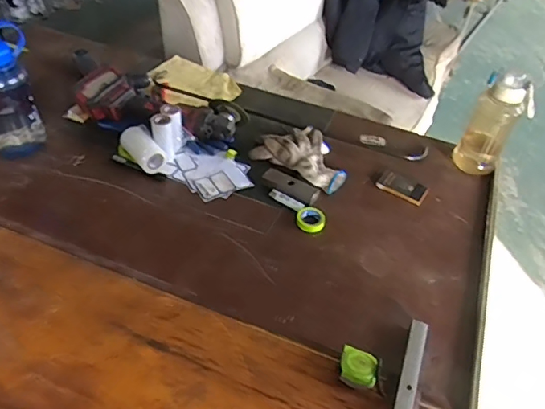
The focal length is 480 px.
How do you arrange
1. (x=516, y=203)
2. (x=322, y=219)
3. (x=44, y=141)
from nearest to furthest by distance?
1. (x=322, y=219)
2. (x=44, y=141)
3. (x=516, y=203)

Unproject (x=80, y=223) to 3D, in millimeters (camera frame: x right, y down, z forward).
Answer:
(-369, 37, 932)

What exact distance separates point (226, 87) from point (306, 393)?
0.883 meters

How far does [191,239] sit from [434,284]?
45.9 cm

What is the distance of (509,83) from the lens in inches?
38.85

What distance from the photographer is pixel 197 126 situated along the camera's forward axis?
1.107 metres

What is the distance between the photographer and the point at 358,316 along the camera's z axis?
0.815 m

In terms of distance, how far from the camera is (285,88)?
1.882 meters

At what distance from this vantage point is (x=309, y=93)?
6.042ft

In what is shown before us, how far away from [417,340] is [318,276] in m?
0.207

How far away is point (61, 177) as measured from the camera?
1015 mm

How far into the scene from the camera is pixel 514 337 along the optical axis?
1683mm

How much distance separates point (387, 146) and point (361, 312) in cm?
50.1

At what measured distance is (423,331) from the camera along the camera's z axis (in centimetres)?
76.5

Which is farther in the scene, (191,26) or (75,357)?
(191,26)

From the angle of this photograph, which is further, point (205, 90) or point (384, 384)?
point (205, 90)

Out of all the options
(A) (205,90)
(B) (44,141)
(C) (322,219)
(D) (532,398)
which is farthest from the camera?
(D) (532,398)

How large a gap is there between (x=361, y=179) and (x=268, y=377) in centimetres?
50.9

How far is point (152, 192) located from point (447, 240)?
61.3 centimetres

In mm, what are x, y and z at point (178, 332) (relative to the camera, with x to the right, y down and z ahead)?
(-151, 207, 783)

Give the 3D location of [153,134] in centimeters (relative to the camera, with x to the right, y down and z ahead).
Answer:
(-26.1, -15.3, 105.8)

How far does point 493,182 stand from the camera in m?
1.099

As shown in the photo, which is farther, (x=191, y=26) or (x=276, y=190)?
(x=191, y=26)
